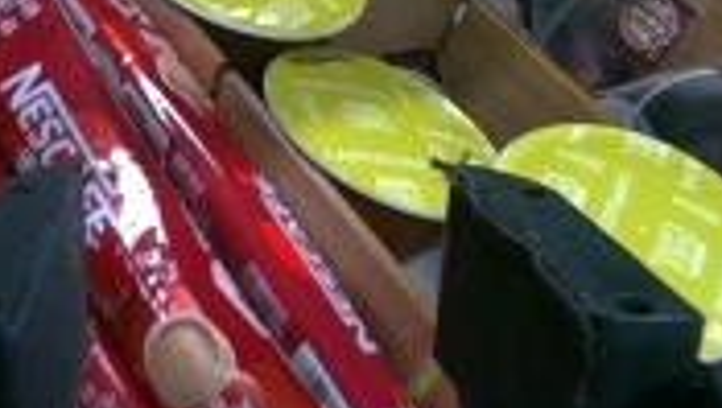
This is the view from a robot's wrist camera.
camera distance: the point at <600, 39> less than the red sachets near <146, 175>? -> No
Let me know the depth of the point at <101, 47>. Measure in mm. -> It's about 166 millimeters away.
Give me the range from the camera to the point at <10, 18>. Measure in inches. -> Roughly 6.4 inches.
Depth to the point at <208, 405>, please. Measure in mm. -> Roughly 126 millimeters from the viewpoint.
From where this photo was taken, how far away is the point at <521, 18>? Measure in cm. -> 25.1 centimeters from the camera.
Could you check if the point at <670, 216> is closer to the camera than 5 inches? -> No
